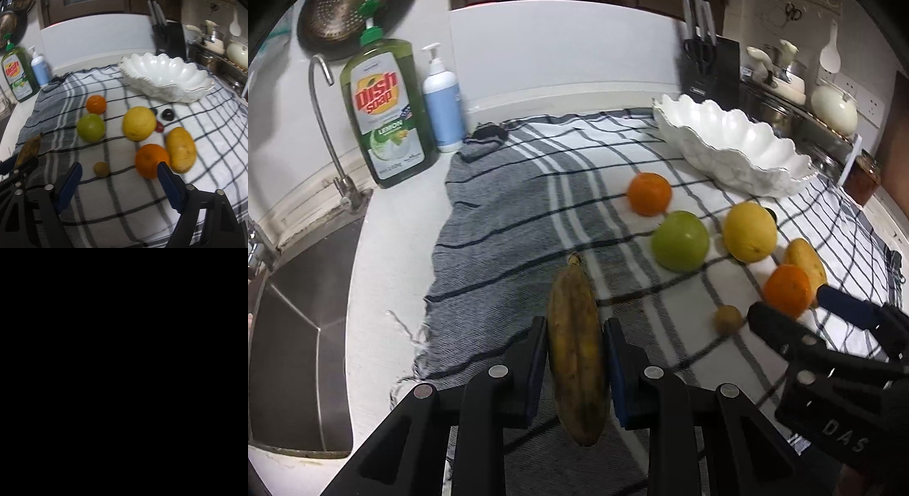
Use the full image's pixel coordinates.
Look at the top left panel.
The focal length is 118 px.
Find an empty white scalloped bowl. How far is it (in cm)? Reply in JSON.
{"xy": [165, 75], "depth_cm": 36.0}
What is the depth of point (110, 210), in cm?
13.3
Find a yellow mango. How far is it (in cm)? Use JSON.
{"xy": [181, 150], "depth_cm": 15.0}
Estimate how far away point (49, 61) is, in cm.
37.6
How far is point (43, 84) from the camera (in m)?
0.378
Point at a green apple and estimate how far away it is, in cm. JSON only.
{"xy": [90, 127], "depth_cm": 17.9}
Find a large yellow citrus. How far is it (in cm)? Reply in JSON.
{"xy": [139, 123], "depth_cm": 16.9}
